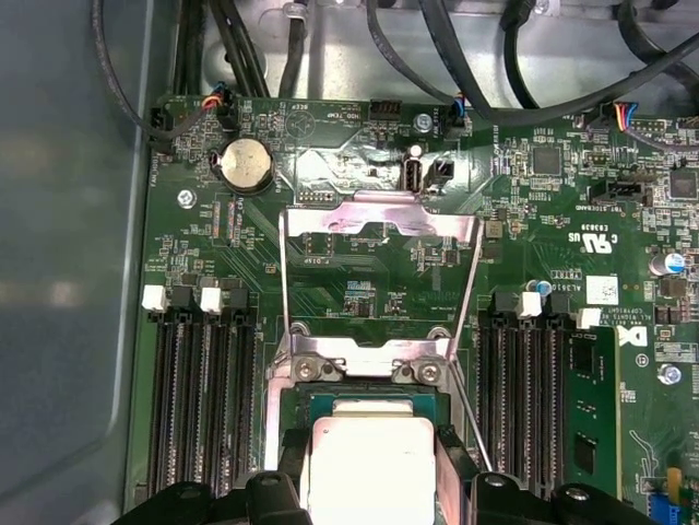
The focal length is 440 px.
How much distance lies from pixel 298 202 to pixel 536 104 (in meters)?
0.110

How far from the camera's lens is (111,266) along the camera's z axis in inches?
6.09

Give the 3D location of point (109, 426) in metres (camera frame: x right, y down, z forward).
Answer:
(-0.086, 0.057, 0.155)

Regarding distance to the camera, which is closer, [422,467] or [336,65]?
[422,467]

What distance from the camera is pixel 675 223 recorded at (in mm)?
177

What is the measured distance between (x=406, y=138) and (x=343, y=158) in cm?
2.8

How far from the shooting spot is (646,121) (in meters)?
0.181

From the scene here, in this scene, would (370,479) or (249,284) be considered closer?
(370,479)

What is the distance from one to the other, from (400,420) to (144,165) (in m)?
0.138

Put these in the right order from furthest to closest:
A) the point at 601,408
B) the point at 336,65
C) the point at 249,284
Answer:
the point at 336,65
the point at 249,284
the point at 601,408

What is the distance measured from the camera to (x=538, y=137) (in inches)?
7.08

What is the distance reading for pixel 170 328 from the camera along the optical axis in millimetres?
163

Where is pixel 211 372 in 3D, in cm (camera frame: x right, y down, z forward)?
(-5.2, 4.0, 16.4)

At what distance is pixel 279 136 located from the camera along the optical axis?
17.7 cm

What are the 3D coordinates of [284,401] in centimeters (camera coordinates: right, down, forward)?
(-2.4, 5.1, 16.4)

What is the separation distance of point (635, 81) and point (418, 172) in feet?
0.306

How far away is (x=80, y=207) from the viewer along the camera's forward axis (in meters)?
0.136

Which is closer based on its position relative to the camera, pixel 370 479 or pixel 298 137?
pixel 370 479

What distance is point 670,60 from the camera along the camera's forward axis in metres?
0.166

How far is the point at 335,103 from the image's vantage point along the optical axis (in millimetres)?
179

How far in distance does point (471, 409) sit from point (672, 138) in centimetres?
14.2

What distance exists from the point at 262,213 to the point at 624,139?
154 millimetres

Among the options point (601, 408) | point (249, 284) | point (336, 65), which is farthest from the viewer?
point (336, 65)
